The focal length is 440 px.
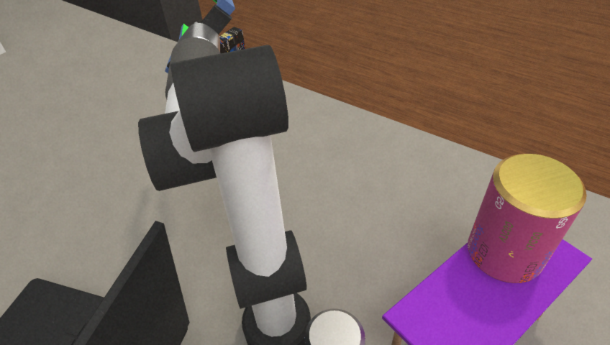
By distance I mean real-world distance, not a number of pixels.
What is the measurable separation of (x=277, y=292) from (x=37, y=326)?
330 mm

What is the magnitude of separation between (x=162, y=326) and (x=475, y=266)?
1.055 ft

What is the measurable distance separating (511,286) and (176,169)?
1.089ft

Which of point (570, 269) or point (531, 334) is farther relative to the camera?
point (531, 334)

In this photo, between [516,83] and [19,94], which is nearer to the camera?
[19,94]

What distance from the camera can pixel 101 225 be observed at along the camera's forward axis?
655 mm

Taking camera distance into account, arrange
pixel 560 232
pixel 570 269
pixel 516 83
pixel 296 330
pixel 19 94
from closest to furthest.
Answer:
pixel 560 232
pixel 570 269
pixel 296 330
pixel 19 94
pixel 516 83

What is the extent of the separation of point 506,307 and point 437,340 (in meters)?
0.075

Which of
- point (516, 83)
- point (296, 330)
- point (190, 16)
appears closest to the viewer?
point (296, 330)

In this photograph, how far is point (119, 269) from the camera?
60.0 centimetres

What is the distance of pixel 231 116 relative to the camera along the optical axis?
277mm

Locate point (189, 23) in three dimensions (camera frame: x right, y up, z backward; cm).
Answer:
(-41.0, 53.0, -157.3)

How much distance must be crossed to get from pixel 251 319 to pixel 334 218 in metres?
0.202

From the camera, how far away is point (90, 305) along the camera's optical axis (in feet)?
1.810

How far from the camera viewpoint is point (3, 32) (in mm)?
1088

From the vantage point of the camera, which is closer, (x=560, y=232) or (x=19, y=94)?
(x=560, y=232)

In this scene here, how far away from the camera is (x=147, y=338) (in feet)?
1.364

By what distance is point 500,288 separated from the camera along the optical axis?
429 millimetres

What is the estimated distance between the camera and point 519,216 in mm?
367

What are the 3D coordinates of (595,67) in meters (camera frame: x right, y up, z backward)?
(1.485, 0.538, -2.263)

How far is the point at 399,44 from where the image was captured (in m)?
2.497

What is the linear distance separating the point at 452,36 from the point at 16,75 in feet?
7.321

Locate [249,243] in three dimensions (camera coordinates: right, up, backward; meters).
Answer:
(-0.046, -0.059, -0.370)
